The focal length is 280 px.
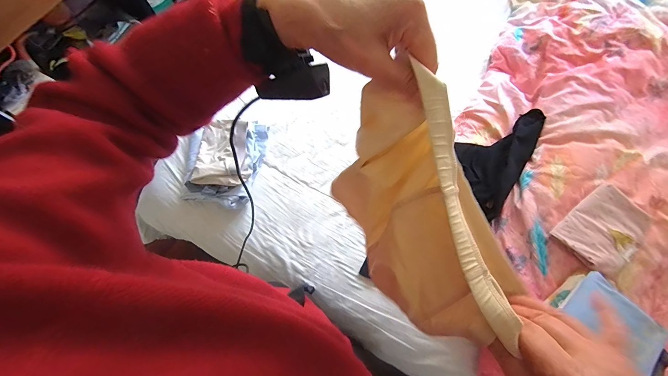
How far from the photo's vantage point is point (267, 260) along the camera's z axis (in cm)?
82.1

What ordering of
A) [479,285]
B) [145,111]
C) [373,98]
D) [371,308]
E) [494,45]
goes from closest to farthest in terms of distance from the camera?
[479,285]
[373,98]
[145,111]
[371,308]
[494,45]

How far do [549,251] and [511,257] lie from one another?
104mm

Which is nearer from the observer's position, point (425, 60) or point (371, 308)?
point (425, 60)

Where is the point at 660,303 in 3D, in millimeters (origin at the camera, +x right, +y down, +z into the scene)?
(769, 273, 666)

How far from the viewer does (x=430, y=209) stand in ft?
0.810

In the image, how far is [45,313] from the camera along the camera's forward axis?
0.498 ft

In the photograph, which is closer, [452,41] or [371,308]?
[371,308]

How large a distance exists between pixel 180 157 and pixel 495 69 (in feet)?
3.635

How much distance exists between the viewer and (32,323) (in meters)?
0.148

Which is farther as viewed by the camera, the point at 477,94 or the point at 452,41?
the point at 452,41

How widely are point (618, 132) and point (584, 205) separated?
0.239 m

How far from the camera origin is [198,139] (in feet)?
2.892

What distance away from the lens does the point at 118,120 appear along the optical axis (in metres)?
0.264

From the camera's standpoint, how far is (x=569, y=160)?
74.4 centimetres

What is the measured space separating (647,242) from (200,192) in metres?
1.152

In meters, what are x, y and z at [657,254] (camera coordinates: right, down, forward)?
(0.751, 0.153, 0.657)

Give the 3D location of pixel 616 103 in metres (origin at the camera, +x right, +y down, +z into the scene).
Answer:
(0.759, -0.228, 0.760)

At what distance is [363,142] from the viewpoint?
26.3 cm

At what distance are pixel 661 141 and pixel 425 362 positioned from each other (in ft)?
2.871

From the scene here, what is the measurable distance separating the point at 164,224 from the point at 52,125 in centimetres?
97.0

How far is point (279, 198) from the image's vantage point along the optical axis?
0.877 metres

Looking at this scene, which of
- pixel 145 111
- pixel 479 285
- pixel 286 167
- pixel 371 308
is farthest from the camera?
pixel 286 167
